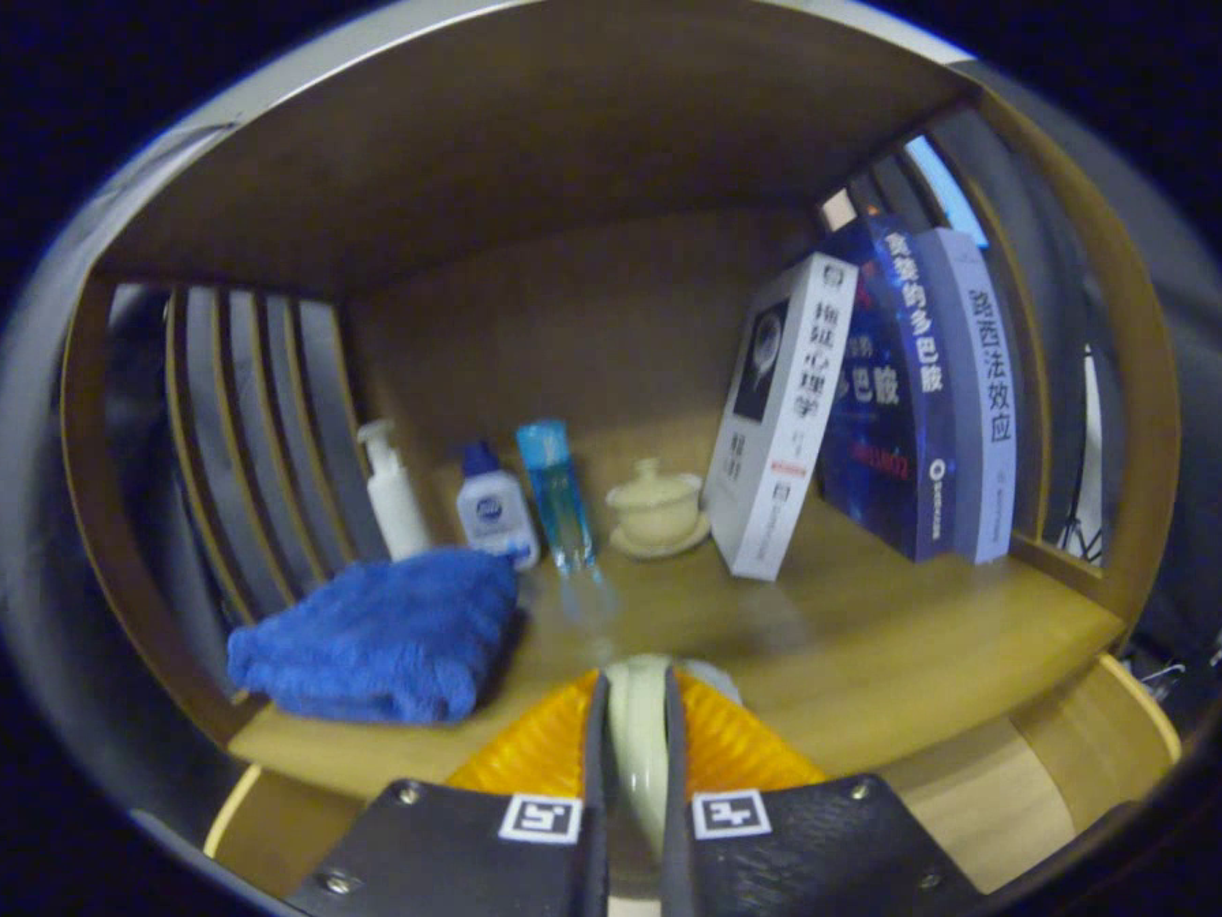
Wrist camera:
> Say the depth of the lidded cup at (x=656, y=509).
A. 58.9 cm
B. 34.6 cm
B.
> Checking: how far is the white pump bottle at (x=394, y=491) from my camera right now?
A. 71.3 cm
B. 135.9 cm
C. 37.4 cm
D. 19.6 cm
C.
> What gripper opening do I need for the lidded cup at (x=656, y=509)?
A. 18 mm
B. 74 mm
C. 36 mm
B.
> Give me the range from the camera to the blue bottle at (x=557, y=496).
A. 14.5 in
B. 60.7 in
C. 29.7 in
A.
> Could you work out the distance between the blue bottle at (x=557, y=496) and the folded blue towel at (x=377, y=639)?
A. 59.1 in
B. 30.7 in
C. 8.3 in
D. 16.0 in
C.
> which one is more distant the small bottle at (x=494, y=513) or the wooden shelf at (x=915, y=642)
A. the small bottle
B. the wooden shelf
A.
